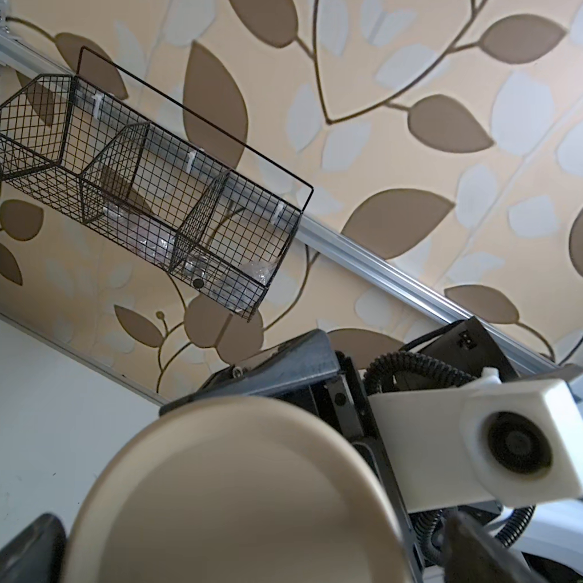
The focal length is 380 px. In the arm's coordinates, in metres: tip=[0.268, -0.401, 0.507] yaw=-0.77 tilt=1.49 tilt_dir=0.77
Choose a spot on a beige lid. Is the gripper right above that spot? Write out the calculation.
Beige lid: pixel (237, 541)
Where the gripper would land: (256, 534)
Offset right in the picture ≈ -0.007 m
Offset up in the picture ≈ -0.007 m
Picture right, in the arm's axes = (cos(yaw), sin(yaw)) = (cos(-0.77), sin(-0.77)) = (0.718, -0.696)
Picture up, in the arm's axes = (-sin(yaw), cos(yaw)) = (0.696, 0.718)
Move = offset right × picture right + offset up × picture up = -0.007 × (0.718, -0.696) + (-0.007) × (0.696, 0.718) = (-0.010, 0.000) m
New position = tip + move = (0.268, -0.401) + (-0.010, 0.000) = (0.258, -0.401) m
Distance to move = √((-0.010)² + 0.000²) = 0.010 m
Lined up (within 0.02 m)? 0.010 < 0.02, so yes
